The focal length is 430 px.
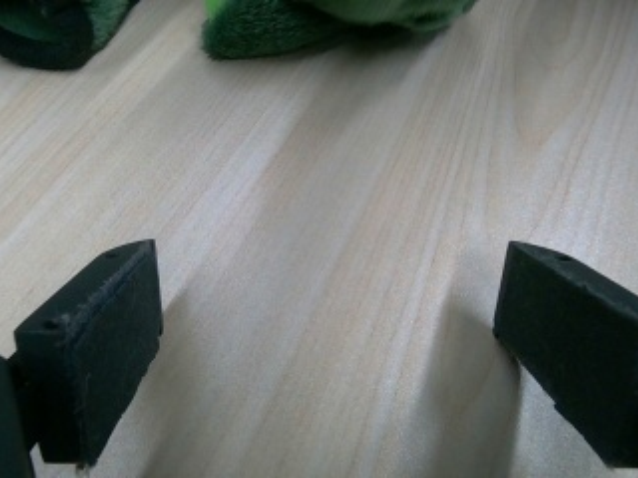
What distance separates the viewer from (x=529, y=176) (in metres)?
0.13

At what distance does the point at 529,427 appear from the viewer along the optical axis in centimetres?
9.7

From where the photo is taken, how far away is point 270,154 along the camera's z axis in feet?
0.42

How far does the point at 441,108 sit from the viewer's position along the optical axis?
140 millimetres

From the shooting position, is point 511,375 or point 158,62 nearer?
point 511,375

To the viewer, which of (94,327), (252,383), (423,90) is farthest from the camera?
(423,90)

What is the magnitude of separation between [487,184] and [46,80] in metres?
0.14

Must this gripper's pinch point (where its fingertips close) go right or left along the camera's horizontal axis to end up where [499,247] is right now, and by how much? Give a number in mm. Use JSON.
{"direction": "right", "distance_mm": 45}

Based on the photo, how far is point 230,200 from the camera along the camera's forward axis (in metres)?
0.12

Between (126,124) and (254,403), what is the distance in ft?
0.30

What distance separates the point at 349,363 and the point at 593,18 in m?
0.16

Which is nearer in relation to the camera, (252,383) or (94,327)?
(94,327)

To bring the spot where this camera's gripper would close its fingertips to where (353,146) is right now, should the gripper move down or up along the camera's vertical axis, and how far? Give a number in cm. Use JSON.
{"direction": "up", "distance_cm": 3.5}

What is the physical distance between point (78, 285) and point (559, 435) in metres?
0.10

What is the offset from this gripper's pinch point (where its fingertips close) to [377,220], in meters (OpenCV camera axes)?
(0.014, -0.013, 0.005)

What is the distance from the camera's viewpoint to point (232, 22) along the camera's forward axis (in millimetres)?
134

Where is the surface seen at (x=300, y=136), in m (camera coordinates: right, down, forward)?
(-0.006, -0.031, 0.131)

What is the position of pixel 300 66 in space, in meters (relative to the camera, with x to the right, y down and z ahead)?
(-0.007, -0.058, 0.145)

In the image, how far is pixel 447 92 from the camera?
0.470 feet

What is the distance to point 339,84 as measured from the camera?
142mm

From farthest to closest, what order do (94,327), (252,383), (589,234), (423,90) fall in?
(423,90), (589,234), (252,383), (94,327)

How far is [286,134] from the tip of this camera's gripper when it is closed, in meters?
0.04

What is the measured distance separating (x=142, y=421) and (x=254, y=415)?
0.080 ft

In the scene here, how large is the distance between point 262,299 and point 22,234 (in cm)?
6.7

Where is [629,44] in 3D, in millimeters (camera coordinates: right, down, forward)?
(109, -69, 159)

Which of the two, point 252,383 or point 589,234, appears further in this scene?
point 589,234

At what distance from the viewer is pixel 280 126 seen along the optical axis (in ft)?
0.43
